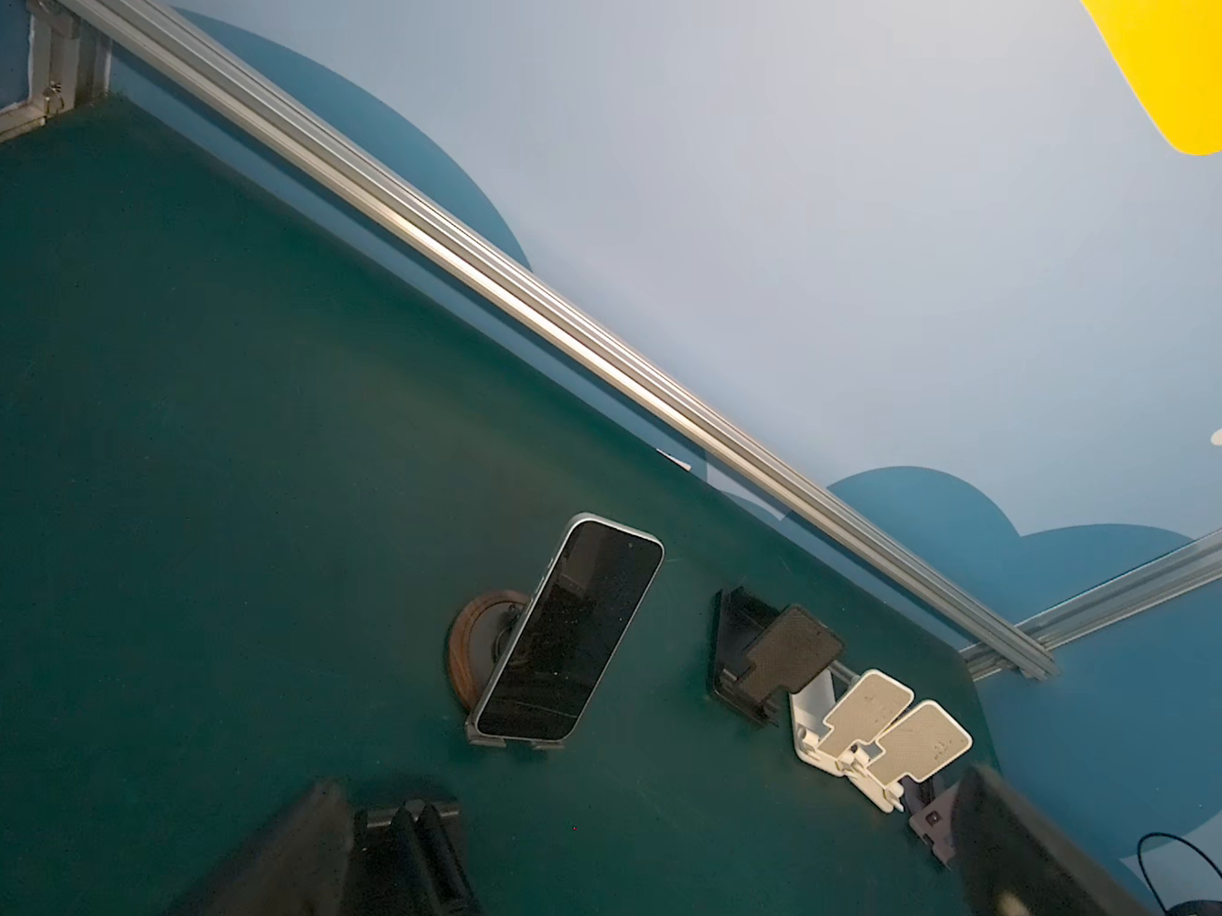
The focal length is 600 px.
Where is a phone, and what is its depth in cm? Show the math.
Position in the image: (576, 616)
Edge pixels: (513, 739), (624, 526)
Apparent span = √((624 - 513)² + (739 - 526)²) = 240 px
Physical span ≈ 14.2 cm
Depth = focal length × physical span / apparent span = 600 × 14.2 / 240 = 35.5 cm
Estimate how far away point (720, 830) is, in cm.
43.6
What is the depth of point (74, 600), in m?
0.284
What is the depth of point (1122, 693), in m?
0.728
